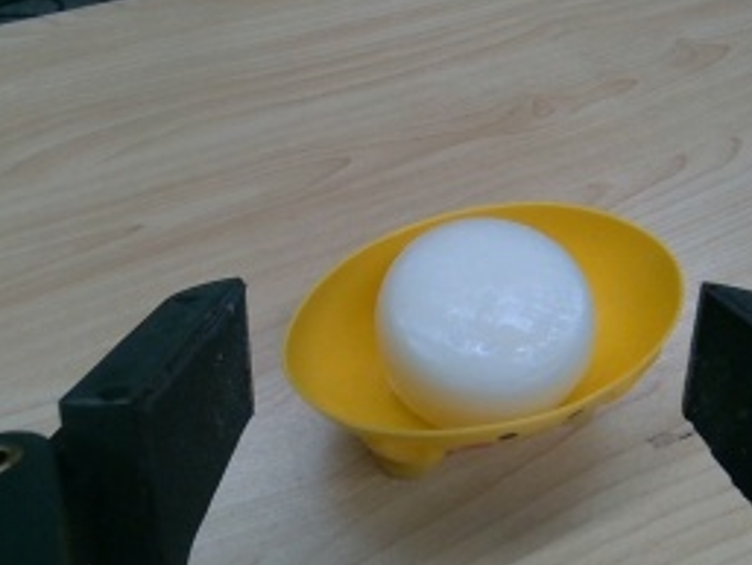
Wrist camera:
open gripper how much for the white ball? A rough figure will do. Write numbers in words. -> six centimetres
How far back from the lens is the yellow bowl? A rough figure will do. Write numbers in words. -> twenty-one centimetres
